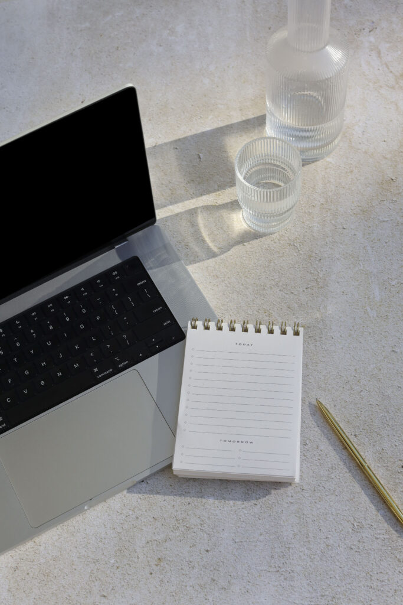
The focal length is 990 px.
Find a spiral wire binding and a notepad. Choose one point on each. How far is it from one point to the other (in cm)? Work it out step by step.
Spiral wire binding: pixel (246, 327), depth ≈ 98.1 cm
Notepad: pixel (240, 403), depth ≈ 94.5 cm
Difference across the image ≈ 7.2 cm
Depth difference = 98.1 − 94.5 = 3.6 cm
Total distance = √(difference across the image² + depth difference²) = √(7.2² + 3.6²) = 8.0 cm
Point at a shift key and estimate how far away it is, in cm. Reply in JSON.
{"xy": [154, 325], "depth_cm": 98.7}
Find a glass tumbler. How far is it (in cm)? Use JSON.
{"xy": [268, 182], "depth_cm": 107.2}
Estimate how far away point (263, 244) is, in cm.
105.1
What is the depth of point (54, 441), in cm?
94.7
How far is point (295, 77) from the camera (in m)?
1.042
